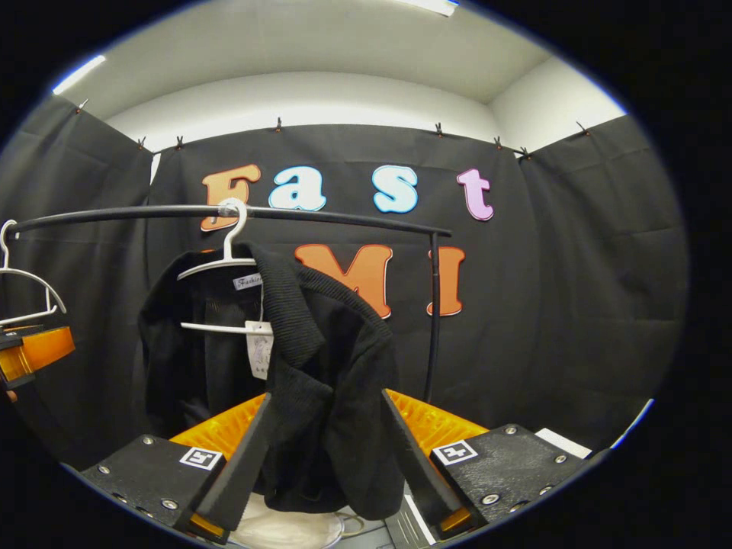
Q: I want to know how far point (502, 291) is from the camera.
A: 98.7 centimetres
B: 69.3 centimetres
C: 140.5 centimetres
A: A: 98.7 centimetres
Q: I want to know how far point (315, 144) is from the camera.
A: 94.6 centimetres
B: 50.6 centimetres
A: A: 94.6 centimetres
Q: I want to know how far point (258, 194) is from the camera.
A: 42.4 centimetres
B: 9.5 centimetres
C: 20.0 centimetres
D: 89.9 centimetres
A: D: 89.9 centimetres
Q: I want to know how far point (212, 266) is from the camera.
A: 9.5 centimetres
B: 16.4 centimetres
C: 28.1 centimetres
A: C: 28.1 centimetres
